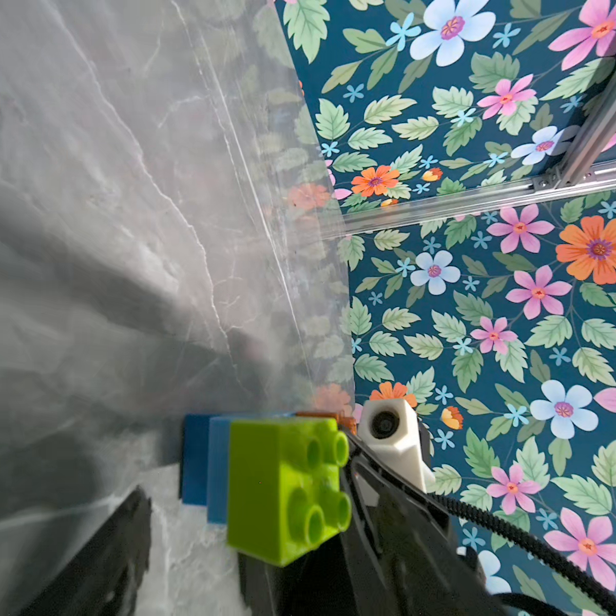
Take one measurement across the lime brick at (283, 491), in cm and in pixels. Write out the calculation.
Physical size ≈ 3.1 cm
Opposite edges: (229, 491), (341, 492)
Size in the image = √((341 − 229)² + (492 − 491)²) = 112 px
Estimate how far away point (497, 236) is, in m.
0.676
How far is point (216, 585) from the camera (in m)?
0.154
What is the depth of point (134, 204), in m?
0.124
